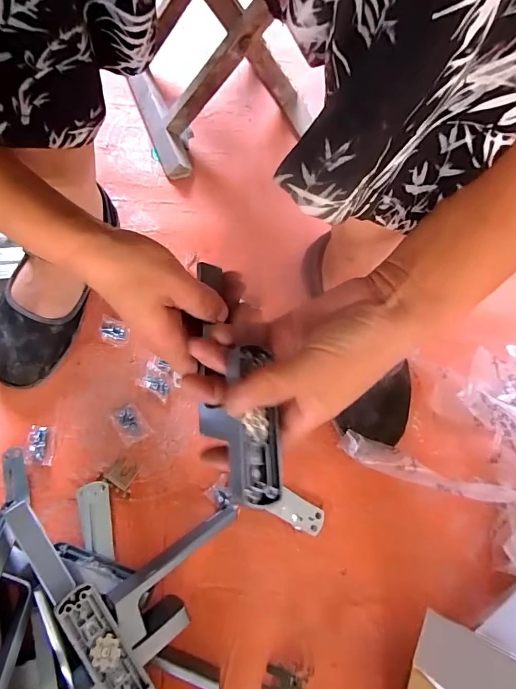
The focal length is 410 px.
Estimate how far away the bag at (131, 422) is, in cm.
43.8
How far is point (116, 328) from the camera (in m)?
0.478
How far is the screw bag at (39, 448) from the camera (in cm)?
42.8
